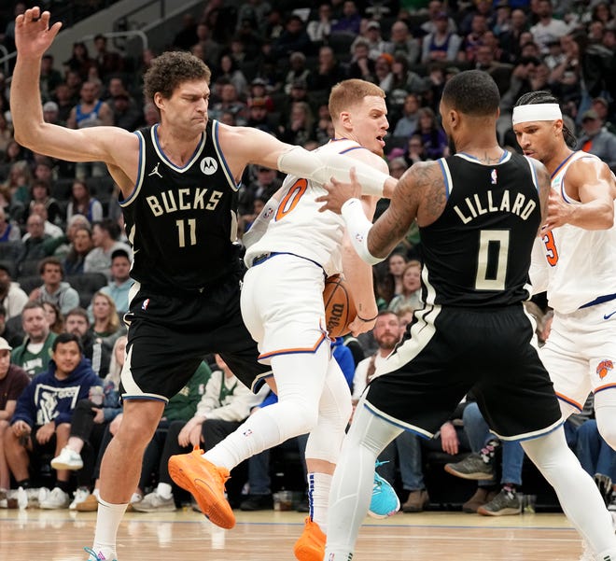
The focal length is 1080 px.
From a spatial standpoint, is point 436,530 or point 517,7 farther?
point 517,7

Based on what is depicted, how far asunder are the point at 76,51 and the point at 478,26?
27.2ft

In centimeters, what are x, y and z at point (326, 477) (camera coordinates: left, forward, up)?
(-9, 553, -101)

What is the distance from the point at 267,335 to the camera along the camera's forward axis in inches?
206

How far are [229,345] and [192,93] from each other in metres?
1.31

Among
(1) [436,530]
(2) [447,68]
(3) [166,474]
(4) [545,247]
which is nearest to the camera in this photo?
(4) [545,247]

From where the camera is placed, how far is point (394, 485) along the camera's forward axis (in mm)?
9734

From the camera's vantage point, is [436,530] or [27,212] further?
[27,212]

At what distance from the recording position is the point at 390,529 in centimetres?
814

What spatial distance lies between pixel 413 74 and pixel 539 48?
186cm

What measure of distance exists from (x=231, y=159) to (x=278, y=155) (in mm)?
261

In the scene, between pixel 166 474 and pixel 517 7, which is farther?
pixel 517 7

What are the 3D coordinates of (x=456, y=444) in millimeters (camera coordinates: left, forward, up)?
(-1295, 9430, -1429)

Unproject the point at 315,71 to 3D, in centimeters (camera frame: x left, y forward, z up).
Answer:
(-13, 1730, 334)

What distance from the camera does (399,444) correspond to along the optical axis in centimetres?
953

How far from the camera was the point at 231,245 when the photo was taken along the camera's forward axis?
19.0 ft

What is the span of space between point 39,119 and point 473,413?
5.23 meters

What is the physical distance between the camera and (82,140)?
538 cm

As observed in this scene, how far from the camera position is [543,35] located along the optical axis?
16.2m

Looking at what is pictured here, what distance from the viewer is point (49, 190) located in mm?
17172

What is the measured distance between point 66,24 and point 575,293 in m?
18.7

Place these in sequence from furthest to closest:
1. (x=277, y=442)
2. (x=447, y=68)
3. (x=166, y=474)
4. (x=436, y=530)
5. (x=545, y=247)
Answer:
(x=447, y=68) → (x=166, y=474) → (x=436, y=530) → (x=545, y=247) → (x=277, y=442)

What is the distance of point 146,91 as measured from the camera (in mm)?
5641
